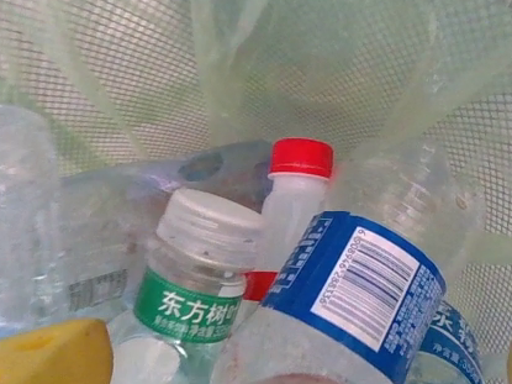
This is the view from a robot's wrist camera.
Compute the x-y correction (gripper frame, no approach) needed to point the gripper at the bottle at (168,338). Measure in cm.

It's 5.1 cm left and 5.9 cm down.

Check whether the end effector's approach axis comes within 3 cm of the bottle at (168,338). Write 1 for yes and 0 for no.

0

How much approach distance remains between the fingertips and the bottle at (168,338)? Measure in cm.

Close to 5.9 cm.

